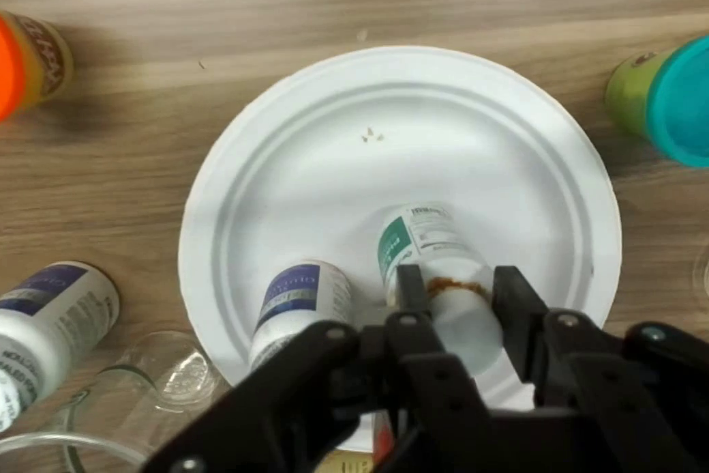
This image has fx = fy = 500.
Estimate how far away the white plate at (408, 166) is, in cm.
23.5
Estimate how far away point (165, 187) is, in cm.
25.2
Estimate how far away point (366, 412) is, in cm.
12.2
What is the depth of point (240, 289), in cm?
26.0
